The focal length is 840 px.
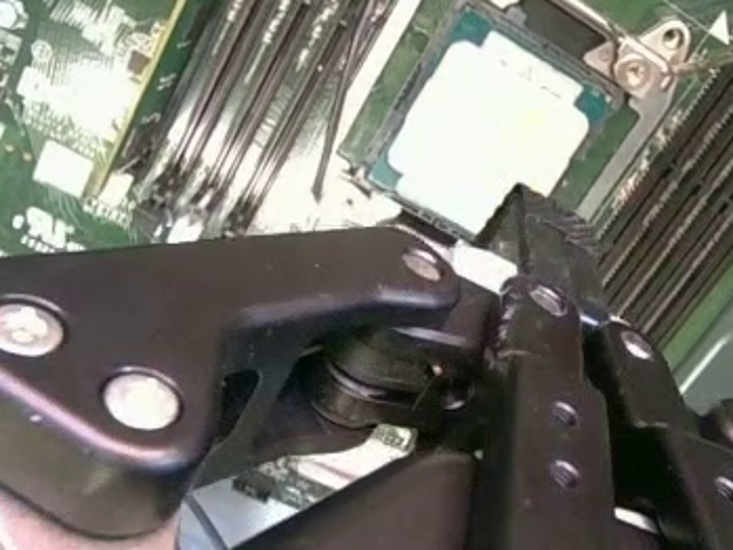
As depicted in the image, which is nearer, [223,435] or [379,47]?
[223,435]

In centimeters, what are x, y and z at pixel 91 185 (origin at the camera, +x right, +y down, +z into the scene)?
(-7.7, -2.5, 24.7)

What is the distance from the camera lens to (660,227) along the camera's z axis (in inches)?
9.19

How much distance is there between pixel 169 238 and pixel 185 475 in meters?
0.165

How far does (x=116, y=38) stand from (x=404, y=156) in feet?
0.266

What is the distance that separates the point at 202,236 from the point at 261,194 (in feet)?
0.066

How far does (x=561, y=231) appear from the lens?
0.162 meters

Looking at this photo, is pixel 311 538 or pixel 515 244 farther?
pixel 515 244

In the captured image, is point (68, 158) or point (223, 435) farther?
point (68, 158)

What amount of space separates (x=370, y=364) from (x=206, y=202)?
137mm

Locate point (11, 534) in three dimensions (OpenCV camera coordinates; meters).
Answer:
(-0.028, 0.021, 0.069)

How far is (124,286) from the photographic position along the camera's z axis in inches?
3.41

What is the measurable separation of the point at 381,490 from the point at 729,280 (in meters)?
0.193

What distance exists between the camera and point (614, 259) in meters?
0.239

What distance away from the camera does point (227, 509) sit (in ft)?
1.017

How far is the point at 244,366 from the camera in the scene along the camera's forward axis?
0.094 m

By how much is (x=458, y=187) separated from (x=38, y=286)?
159 millimetres

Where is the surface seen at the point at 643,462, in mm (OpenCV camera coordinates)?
(35, 24, 101)

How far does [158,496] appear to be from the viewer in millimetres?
71

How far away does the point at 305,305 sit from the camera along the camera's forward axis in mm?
98

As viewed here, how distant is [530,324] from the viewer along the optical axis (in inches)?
4.62

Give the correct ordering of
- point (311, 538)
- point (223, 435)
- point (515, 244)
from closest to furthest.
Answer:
point (311, 538) → point (223, 435) → point (515, 244)

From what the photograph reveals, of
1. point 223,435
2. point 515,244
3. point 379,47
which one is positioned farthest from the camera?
point 379,47
